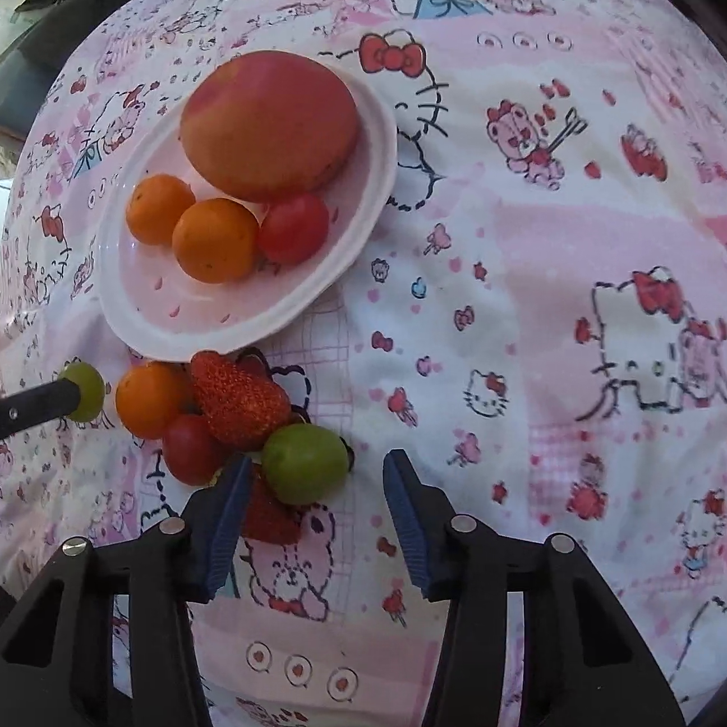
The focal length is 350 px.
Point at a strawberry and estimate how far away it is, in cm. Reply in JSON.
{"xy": [245, 407], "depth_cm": 13.0}
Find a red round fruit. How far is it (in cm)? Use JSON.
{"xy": [192, 453], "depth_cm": 14.1}
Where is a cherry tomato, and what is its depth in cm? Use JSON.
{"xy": [292, 233], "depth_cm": 14.0}
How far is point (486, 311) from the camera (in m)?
0.115
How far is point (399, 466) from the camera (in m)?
0.103
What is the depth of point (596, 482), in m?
0.084
